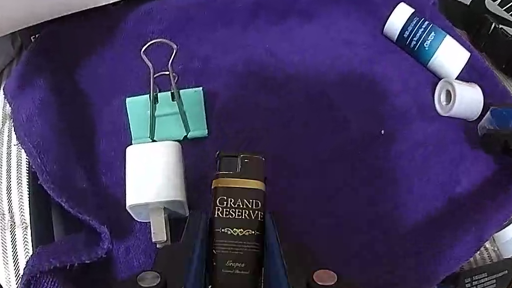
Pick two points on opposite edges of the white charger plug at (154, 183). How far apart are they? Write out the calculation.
True span ≈ 4.1 cm
Endpoints: (150, 141), (160, 236)
Apparent span = √((160 − 150)² + (236 − 141)²) = 96 px
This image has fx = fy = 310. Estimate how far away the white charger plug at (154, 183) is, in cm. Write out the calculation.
Depth = focal length × true span / apparent span = 310 × 4.1 / 96 = 13.2 cm
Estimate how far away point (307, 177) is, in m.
0.158
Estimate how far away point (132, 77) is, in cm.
17.9
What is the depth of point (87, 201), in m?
0.124
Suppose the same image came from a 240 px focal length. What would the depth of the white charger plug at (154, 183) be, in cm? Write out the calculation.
Depth = focal length × true span / apparent span = 240 × 4.1 / 96 = 10.2 cm
